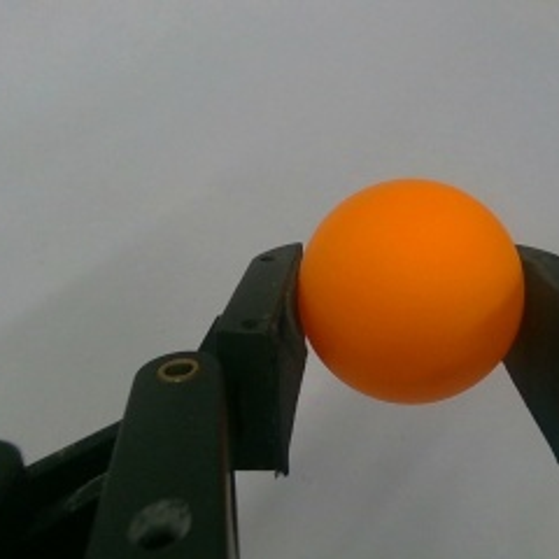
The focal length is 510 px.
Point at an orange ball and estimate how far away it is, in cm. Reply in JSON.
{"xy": [411, 271], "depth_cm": 8.1}
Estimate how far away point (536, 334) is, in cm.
9.0
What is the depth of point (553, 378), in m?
0.084
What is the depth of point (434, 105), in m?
0.235
